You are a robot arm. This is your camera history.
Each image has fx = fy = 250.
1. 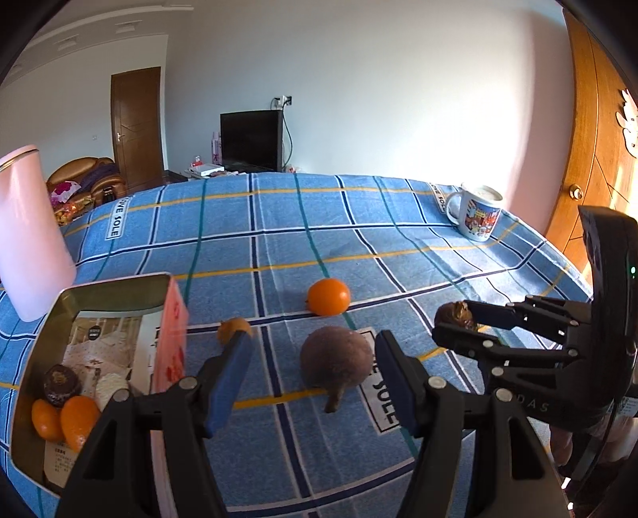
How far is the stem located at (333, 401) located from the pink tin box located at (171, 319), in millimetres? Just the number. 132
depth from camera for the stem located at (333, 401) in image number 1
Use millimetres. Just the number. 139
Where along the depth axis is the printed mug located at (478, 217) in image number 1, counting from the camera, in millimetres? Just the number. 369
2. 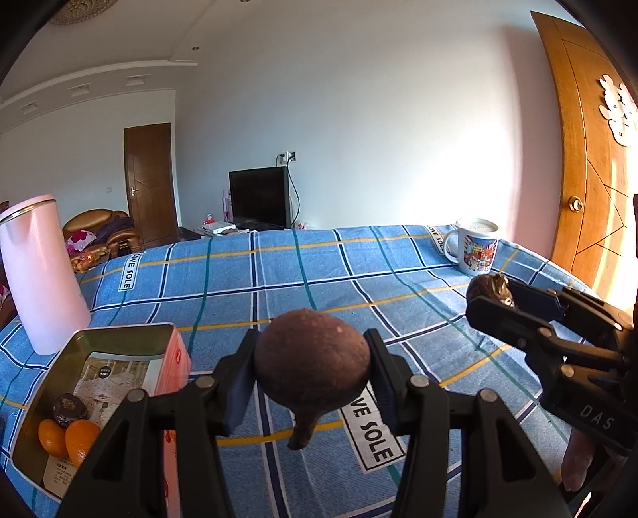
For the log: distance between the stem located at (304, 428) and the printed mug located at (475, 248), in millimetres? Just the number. 437
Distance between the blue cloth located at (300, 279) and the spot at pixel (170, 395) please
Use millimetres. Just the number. 315
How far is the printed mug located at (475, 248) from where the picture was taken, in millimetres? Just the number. 376
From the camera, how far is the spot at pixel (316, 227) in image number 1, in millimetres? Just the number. 360
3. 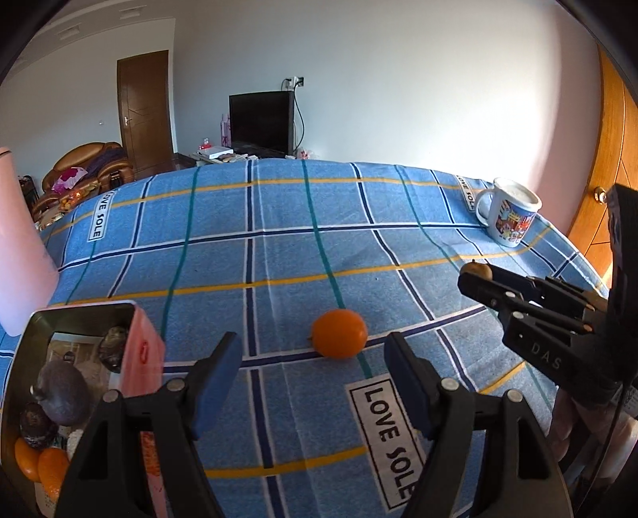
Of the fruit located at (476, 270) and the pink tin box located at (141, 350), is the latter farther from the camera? No.
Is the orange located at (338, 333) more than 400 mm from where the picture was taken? No.
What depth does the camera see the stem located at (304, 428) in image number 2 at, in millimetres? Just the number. 86
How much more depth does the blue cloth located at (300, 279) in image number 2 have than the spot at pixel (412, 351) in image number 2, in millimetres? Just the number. 148
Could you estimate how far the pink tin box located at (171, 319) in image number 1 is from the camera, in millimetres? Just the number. 163
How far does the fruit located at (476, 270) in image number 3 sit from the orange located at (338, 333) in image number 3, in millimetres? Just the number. 115
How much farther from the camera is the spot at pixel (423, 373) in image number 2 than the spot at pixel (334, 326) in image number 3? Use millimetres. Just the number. 44
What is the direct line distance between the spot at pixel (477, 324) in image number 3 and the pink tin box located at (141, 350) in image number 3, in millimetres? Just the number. 278
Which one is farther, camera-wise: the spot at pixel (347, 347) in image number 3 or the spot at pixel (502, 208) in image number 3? spot at pixel (502, 208) in image number 3
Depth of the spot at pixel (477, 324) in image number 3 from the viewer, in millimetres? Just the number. 192
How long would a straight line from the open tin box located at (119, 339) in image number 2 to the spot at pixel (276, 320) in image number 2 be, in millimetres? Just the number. 220
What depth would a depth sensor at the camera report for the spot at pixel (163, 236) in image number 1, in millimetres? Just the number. 306
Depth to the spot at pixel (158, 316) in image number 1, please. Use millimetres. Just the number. 200
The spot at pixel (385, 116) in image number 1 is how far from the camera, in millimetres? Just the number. 1070
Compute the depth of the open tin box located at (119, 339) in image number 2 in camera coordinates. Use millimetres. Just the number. 194
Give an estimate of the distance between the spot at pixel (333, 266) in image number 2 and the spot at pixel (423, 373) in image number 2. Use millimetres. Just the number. 240
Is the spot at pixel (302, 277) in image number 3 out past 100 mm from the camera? Yes.
